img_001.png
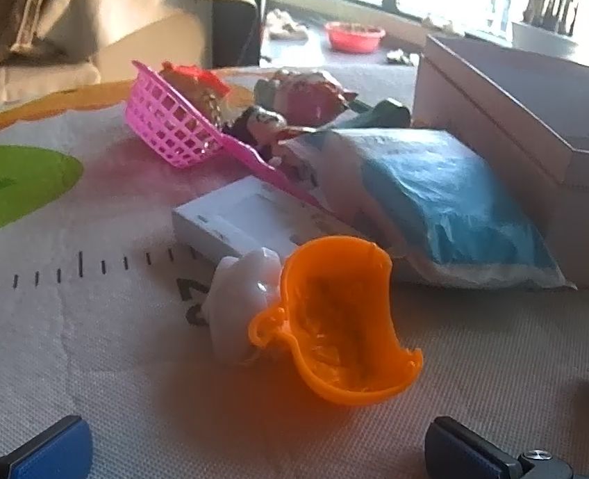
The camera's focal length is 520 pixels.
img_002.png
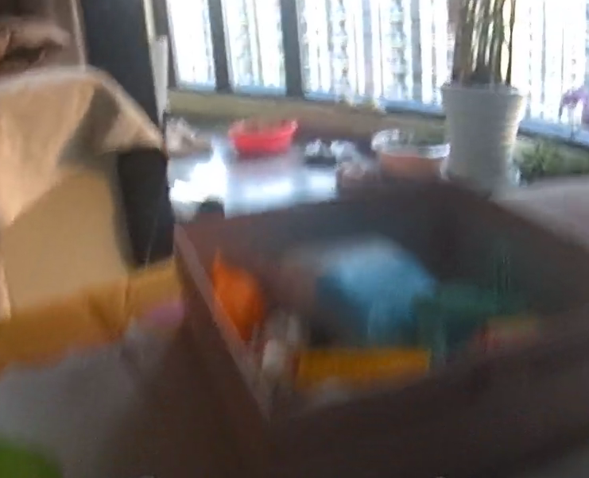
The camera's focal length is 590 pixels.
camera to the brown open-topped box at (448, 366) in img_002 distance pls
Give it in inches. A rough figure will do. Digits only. 8
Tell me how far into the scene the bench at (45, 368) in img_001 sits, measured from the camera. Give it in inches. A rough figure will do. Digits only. 6
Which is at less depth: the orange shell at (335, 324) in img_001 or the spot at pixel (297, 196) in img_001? orange shell at (335, 324) in img_001
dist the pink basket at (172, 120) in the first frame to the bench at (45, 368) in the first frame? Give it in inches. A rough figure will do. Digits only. 6
